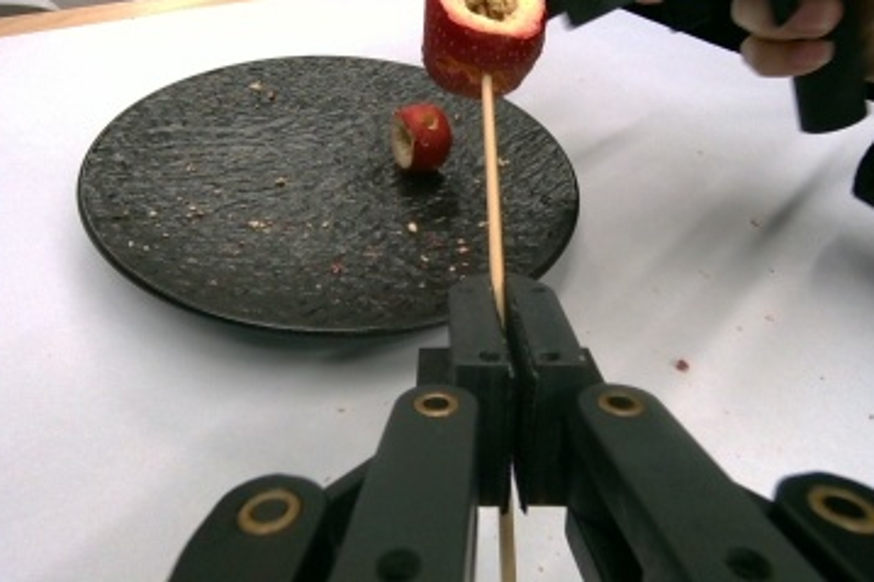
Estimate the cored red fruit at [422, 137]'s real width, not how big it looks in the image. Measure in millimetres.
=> Roughly 27 millimetres.
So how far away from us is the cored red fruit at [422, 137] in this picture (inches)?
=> 9.2 inches.
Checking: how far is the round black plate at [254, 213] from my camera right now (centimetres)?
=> About 21.8 centimetres.
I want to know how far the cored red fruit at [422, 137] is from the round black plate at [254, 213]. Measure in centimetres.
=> About 7.9 centimetres apart.
